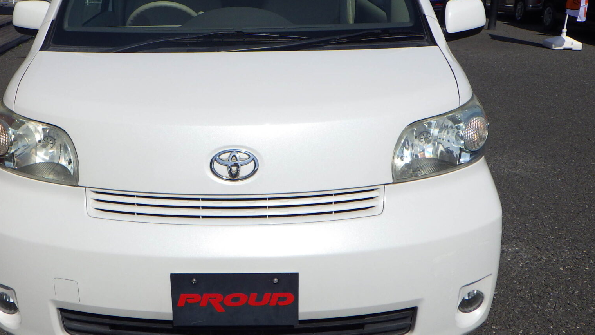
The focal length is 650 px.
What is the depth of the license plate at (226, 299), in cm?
169.4
